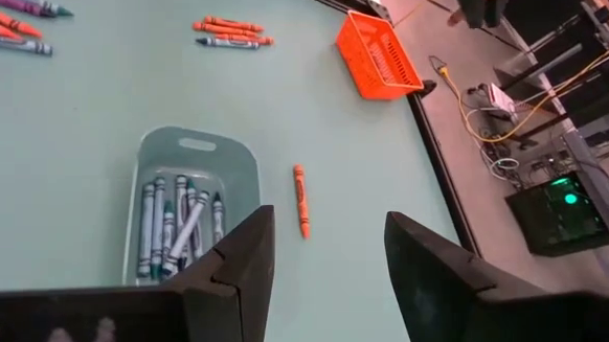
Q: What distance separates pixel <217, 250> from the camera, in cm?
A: 7.5 centimeters
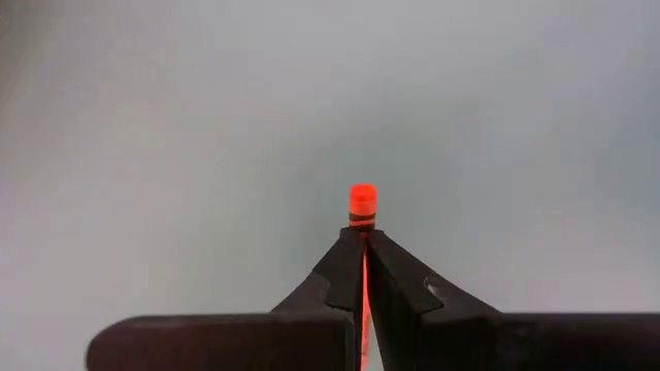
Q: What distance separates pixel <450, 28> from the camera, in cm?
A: 11.1 centimeters
